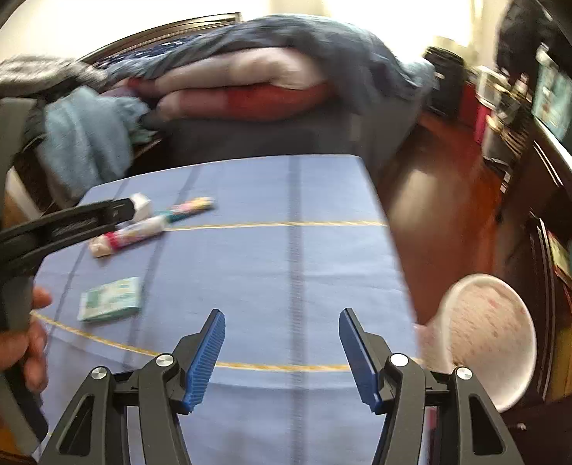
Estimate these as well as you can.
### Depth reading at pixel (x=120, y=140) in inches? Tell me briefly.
Around 21.5in.

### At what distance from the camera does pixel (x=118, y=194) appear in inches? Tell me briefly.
14.3in or so.

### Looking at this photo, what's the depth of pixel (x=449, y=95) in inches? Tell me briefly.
Somewhere near 64.7in.

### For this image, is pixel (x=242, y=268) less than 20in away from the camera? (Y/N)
Y

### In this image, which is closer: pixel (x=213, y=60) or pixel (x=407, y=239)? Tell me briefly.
Pixel (x=213, y=60), it seems.

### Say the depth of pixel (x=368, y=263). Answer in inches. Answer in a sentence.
It's about 9.0in away.

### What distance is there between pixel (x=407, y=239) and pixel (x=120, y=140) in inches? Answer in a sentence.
I'd say 42.2in.

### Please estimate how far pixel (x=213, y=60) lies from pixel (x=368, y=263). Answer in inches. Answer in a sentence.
That's roughly 21.5in.

